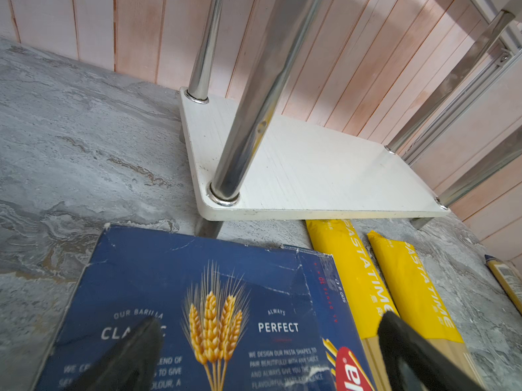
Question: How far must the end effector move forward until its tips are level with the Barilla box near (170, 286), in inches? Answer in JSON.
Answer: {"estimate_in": 1.1}

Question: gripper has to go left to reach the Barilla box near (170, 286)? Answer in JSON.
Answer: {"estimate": true}

